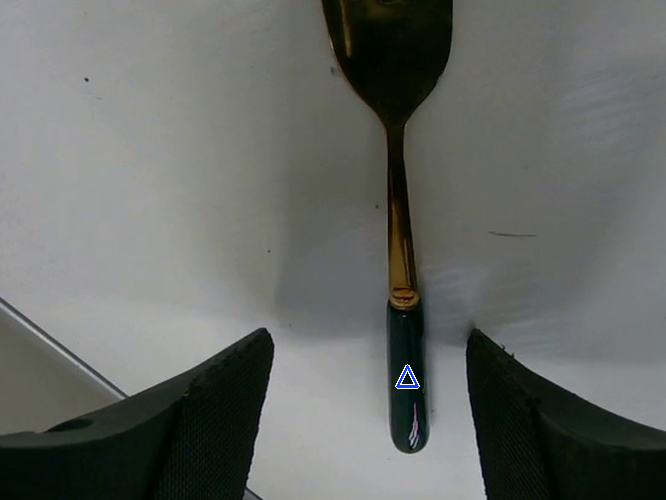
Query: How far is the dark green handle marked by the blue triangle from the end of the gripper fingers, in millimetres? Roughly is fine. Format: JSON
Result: {"result_mm": 20}
